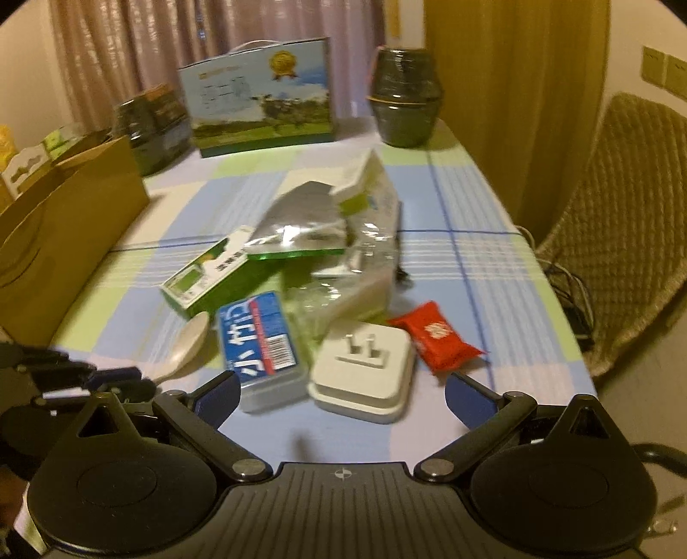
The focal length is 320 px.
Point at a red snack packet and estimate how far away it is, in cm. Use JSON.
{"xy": [436, 342], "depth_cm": 21.4}
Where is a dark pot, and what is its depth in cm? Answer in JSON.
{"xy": [406, 99], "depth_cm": 42.8}
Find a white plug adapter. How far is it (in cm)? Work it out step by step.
Location: (363, 372)
Opposite edges: (314, 357), (412, 382)
Span in the image = sqrt((412 - 314)^2 + (382 - 357)^2) = 101 px
Physical span: about 6.7 cm
Depth = focal length * physical span / span in the image = 320 * 6.7 / 101 = 21.2 cm
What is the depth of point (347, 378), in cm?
19.4
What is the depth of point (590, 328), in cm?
56.2
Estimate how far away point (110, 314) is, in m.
0.29
